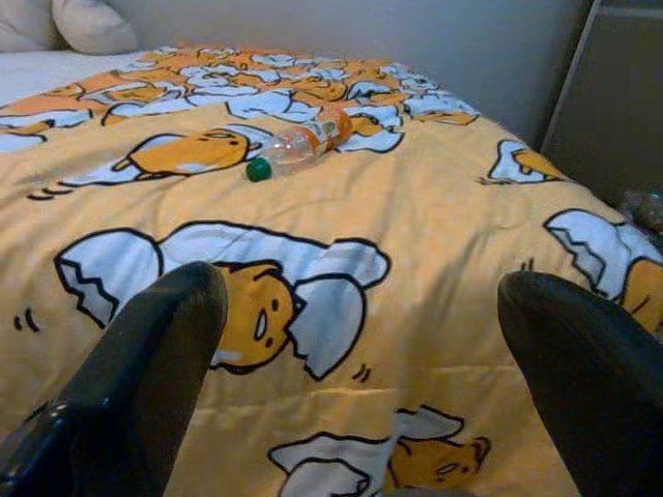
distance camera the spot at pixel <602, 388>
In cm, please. 6.7 cm.
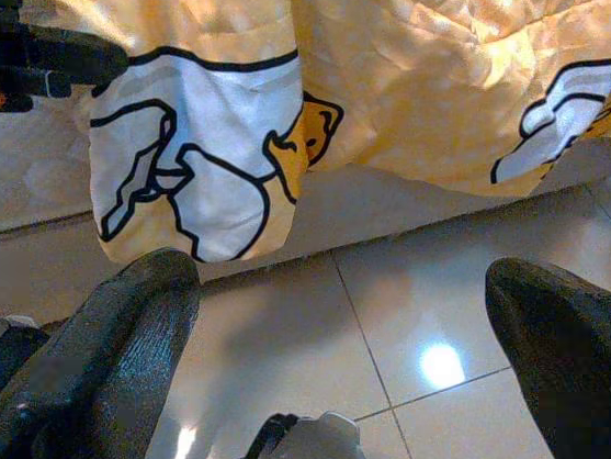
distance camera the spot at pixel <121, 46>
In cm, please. 28.2 cm.
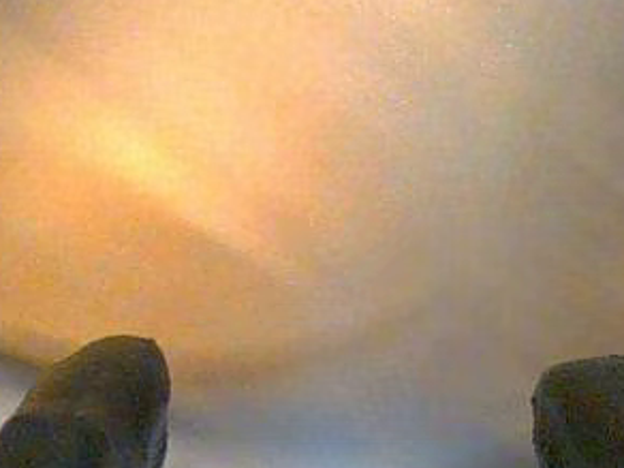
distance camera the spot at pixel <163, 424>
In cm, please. 10.0 cm.
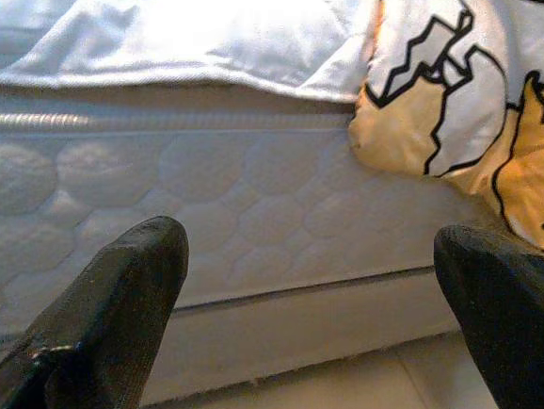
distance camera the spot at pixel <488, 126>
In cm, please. 34.1 cm.
